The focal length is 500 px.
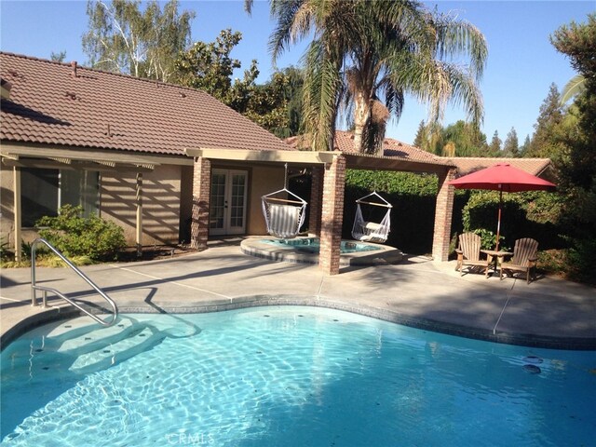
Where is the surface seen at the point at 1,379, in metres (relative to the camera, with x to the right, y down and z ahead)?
(-3.64, 1.92, 6.13)

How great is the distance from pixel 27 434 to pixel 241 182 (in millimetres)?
13545

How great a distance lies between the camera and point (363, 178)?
19.3m

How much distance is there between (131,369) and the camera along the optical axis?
677cm

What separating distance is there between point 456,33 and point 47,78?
13.8 meters

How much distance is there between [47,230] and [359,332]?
7.90 meters

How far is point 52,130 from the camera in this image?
13094mm

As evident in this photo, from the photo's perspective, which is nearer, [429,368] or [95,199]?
[429,368]

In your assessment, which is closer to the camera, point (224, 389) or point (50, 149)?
point (224, 389)

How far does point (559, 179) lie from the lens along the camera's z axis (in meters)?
13.8

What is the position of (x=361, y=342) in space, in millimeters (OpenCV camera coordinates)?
(1061, 1975, 8297)

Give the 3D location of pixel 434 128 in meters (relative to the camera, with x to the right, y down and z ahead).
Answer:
(4.45, -3.08, 16.27)

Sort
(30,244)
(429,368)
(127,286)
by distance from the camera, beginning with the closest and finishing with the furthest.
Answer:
(429,368) → (127,286) → (30,244)

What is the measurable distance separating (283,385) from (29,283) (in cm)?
567

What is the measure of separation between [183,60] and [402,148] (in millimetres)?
19318

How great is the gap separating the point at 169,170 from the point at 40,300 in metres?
7.68

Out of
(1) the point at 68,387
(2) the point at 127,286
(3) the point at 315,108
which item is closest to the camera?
(1) the point at 68,387

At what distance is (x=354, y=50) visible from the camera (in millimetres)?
17984

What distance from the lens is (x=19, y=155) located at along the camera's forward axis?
37.0 feet

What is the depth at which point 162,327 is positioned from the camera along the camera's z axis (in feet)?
26.9

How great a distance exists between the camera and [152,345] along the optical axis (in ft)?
24.8

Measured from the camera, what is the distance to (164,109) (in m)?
17.7
